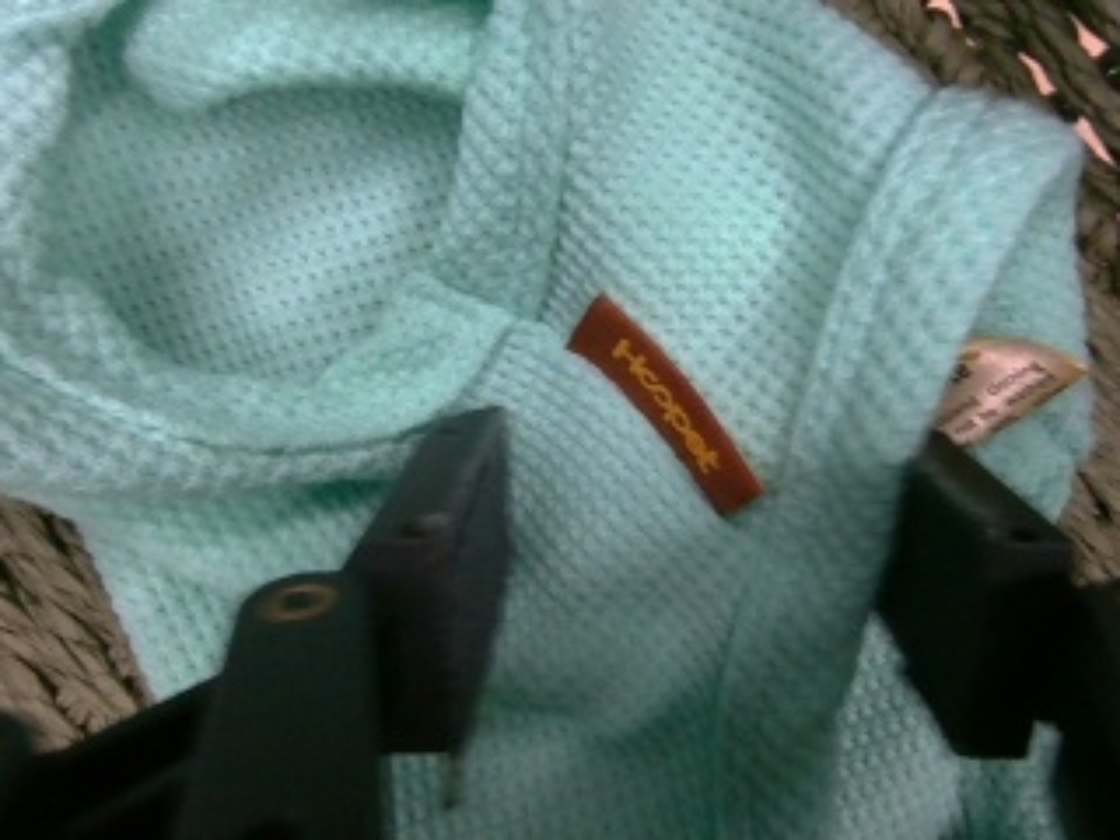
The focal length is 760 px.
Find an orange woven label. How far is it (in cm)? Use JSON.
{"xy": [666, 407], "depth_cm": 8.6}
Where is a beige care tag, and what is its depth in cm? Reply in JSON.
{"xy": [1006, 386], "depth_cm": 8.2}
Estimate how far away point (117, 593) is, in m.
0.091
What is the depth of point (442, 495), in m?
0.075
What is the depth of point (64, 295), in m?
0.082
